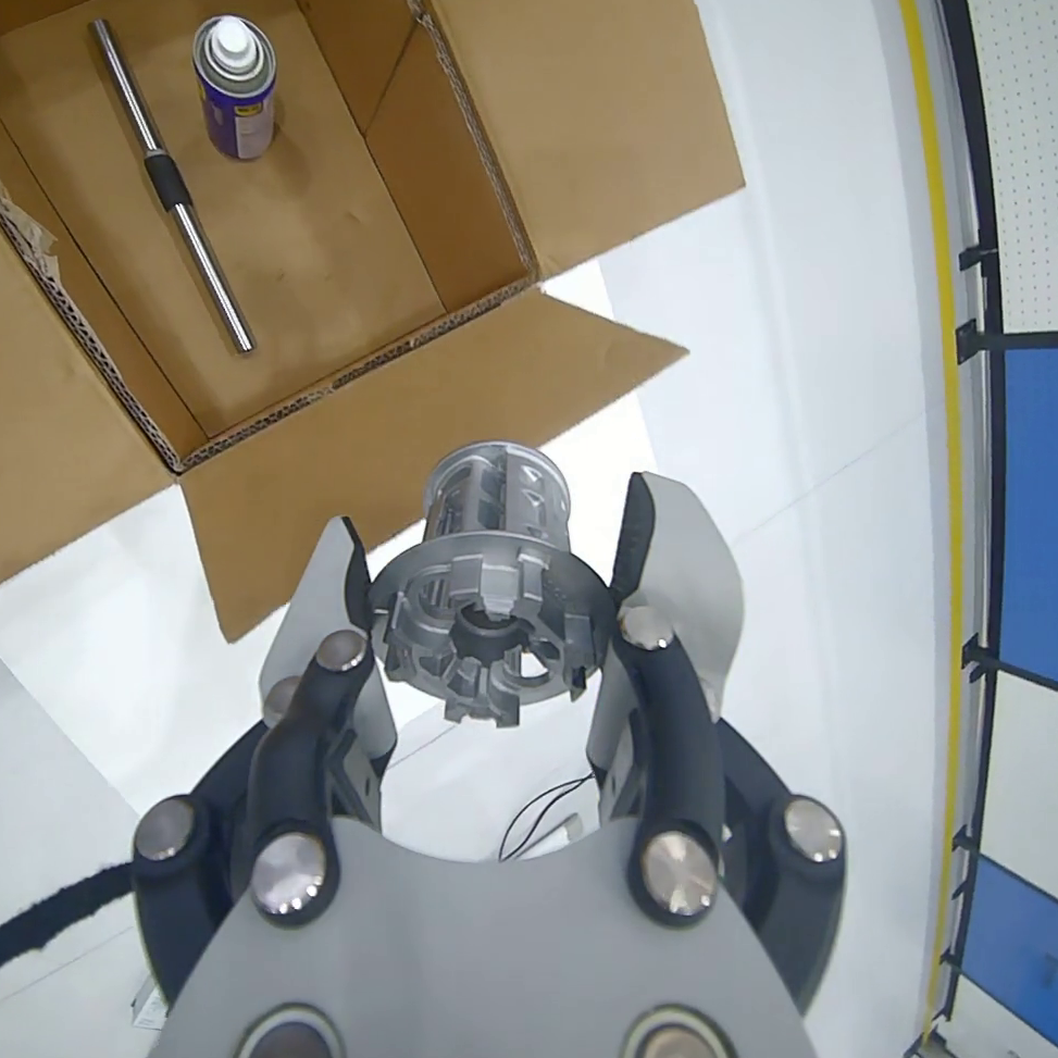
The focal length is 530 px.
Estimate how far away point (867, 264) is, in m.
1.592
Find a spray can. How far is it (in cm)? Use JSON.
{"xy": [233, 59], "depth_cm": 27.3}
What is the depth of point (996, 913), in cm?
263.0
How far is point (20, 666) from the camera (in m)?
0.380
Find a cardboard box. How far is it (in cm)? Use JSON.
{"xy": [498, 98], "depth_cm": 27.8}
